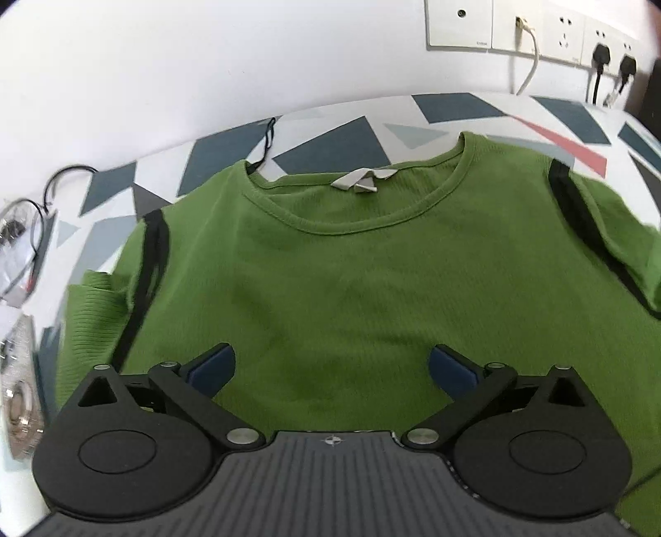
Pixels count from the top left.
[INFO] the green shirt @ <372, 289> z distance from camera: 16 centimetres
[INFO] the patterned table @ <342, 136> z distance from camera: 28 centimetres
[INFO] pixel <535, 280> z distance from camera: 15 centimetres
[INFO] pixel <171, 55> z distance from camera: 24 centimetres
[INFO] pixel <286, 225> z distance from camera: 19 centimetres
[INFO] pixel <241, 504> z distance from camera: 4 centimetres
